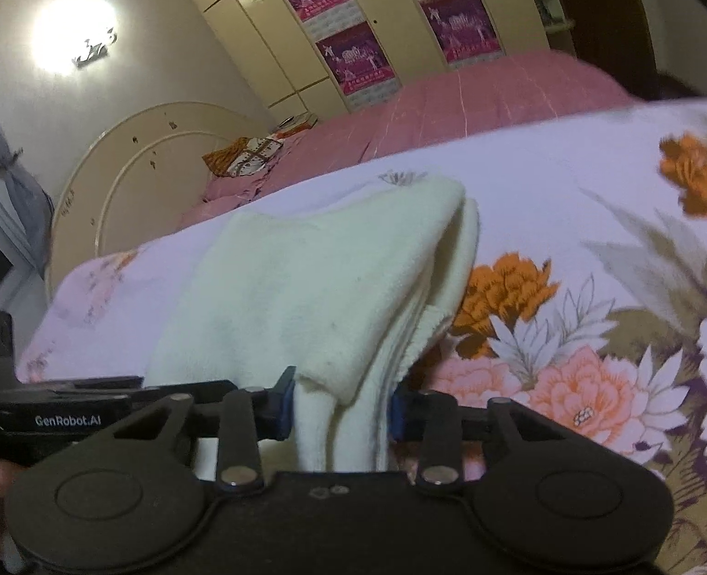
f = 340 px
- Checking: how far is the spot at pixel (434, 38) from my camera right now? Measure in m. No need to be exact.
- about 1.71 metres
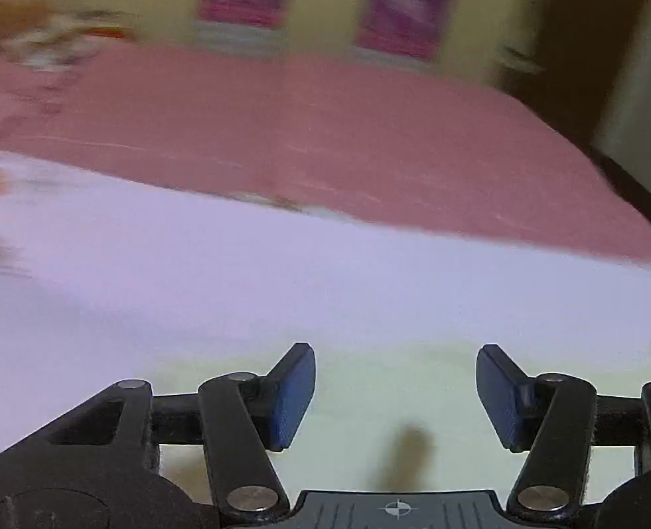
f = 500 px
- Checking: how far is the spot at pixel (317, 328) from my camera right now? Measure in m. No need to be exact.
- about 0.22 metres
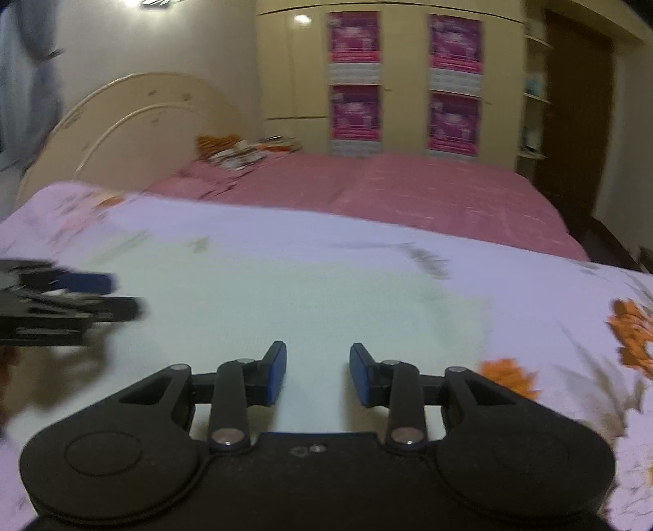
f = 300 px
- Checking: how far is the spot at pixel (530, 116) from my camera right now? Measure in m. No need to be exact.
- about 1.91 metres
